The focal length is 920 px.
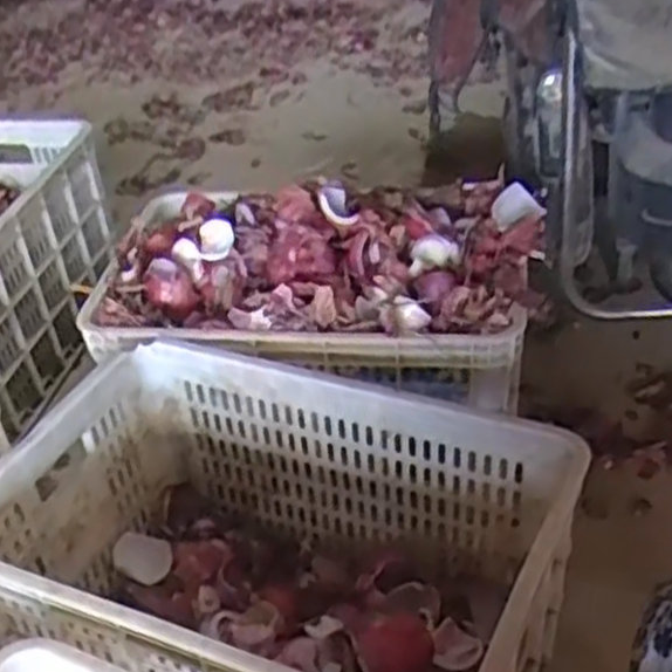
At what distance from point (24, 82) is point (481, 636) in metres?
2.015

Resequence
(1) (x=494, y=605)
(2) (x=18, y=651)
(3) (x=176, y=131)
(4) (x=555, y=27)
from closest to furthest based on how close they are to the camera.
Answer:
(2) (x=18, y=651) → (1) (x=494, y=605) → (4) (x=555, y=27) → (3) (x=176, y=131)

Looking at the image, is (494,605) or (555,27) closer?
(494,605)

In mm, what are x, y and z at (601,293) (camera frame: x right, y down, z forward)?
(417, -61, 1477)

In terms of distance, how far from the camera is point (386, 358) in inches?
39.99

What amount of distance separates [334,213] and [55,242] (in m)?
0.484

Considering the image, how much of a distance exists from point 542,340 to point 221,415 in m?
0.577

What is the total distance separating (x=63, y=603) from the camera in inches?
28.69

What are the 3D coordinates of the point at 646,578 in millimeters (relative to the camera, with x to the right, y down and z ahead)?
(390, 304, 1115)

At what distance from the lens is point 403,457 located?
947 millimetres

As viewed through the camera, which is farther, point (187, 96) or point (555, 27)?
point (187, 96)

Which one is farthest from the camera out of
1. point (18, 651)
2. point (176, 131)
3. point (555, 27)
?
point (176, 131)

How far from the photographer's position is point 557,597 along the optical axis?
88.6cm

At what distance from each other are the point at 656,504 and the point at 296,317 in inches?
20.52

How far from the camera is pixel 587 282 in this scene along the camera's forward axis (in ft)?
4.844

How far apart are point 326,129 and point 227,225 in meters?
1.041

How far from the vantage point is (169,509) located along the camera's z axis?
3.614ft

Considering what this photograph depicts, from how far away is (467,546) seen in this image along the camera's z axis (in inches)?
38.44

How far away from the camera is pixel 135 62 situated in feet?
8.259

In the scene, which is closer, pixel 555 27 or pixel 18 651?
pixel 18 651

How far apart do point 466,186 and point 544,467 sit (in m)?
0.479

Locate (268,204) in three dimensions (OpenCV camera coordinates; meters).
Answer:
(-0.086, -0.162, 1.222)

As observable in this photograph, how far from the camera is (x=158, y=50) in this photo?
255.7 centimetres
